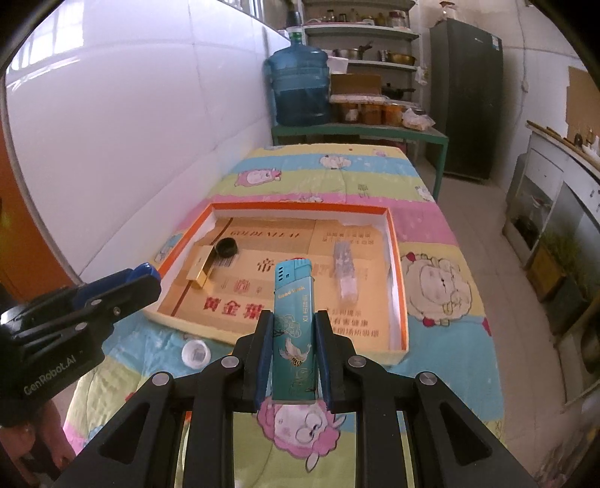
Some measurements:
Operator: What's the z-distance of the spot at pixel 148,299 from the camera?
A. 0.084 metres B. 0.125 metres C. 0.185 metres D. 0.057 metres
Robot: B
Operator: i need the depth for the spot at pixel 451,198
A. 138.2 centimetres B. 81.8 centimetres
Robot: A
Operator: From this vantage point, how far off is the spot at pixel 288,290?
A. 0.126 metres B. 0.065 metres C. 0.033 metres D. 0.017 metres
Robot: A
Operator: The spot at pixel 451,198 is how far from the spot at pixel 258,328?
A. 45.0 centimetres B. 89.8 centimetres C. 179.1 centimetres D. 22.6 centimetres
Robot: C
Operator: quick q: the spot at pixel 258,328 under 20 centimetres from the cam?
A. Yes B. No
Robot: A
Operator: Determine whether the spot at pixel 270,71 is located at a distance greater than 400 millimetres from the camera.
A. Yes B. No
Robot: A
